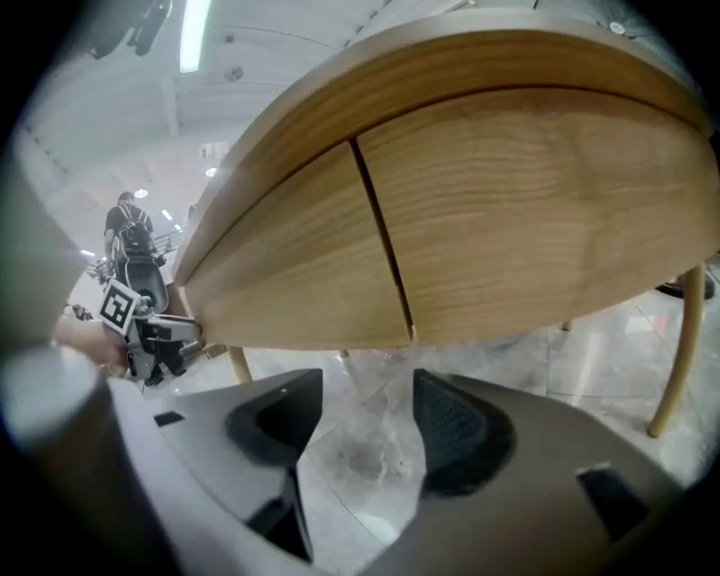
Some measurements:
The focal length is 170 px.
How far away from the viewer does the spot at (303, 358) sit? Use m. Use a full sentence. The spot at (303, 358) lies at roughly 0.746 metres from the camera.
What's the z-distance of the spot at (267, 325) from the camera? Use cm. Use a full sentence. The estimated depth of the spot at (267, 325) from the camera is 15.0 centimetres.
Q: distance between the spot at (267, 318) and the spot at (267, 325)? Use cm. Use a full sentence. In the real scene, the spot at (267, 318) and the spot at (267, 325) are separated by 0.9 centimetres, point to point.
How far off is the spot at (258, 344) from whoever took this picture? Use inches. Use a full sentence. From the lens, the spot at (258, 344) is about 6.6 inches away.
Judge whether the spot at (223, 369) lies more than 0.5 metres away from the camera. Yes.
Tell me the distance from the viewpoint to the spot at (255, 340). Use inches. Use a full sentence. From the lens, the spot at (255, 340) is about 6.6 inches away.
